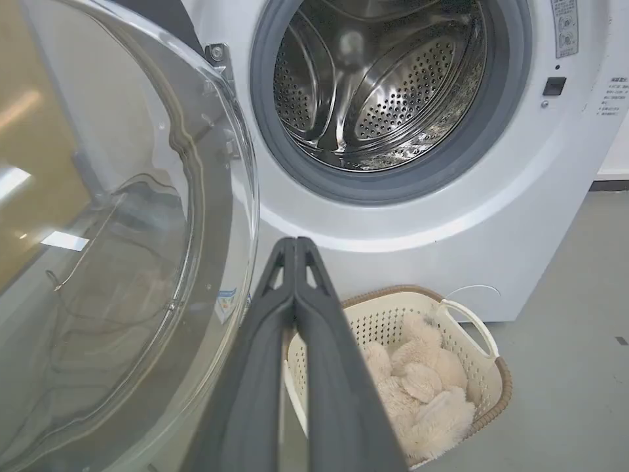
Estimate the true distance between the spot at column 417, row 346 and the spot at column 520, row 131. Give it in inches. 14.0 inches.
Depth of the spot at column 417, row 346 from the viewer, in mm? 530 millimeters.
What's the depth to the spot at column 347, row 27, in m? 0.666 meters.
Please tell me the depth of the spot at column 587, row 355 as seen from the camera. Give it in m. 0.627 meters.
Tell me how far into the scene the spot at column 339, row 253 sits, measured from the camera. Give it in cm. 54.0 centimeters.
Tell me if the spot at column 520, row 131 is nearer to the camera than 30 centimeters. No.
